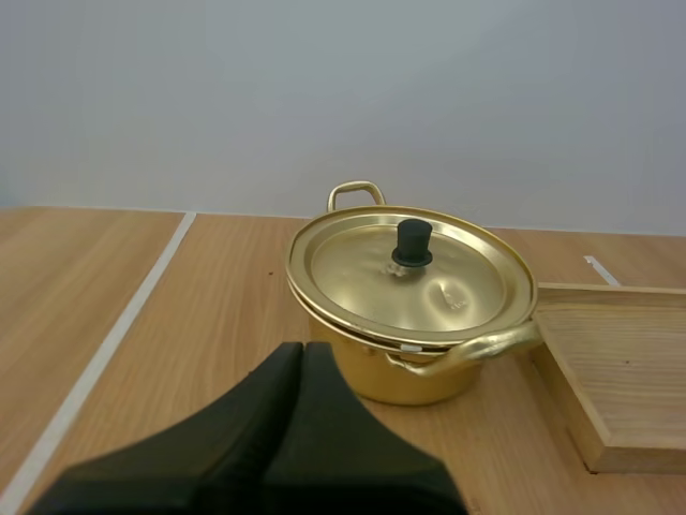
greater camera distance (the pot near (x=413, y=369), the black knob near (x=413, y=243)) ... the black knob
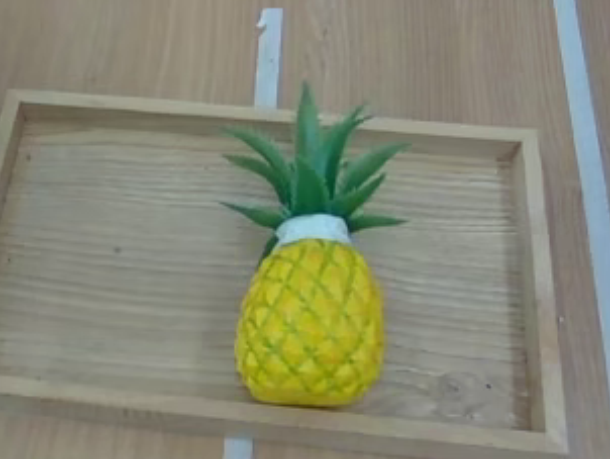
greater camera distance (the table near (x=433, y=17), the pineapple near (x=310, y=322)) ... the table
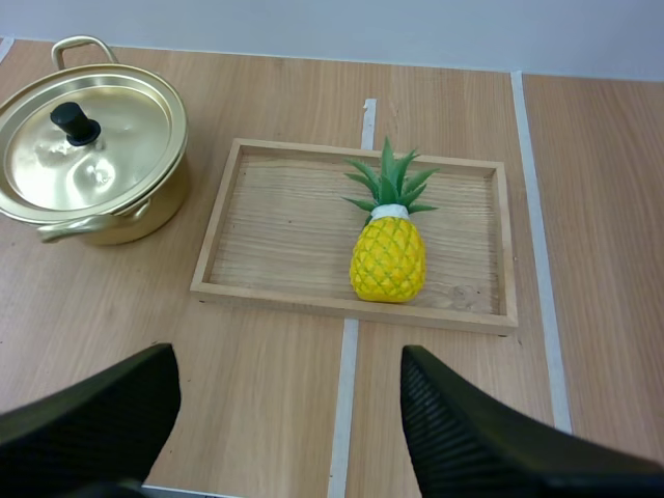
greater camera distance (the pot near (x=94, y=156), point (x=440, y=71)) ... point (x=440, y=71)
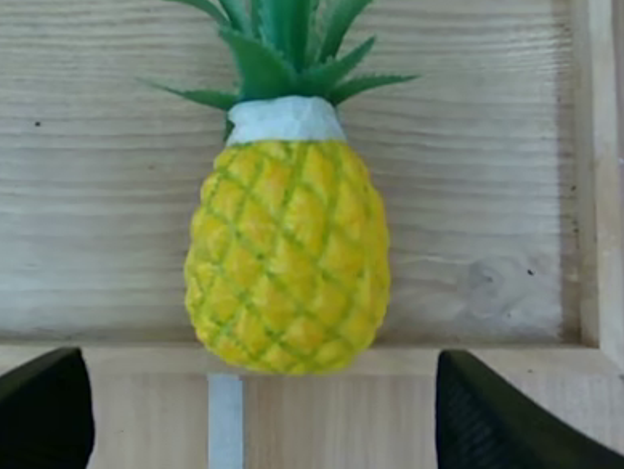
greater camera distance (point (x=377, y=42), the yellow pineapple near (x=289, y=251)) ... point (x=377, y=42)
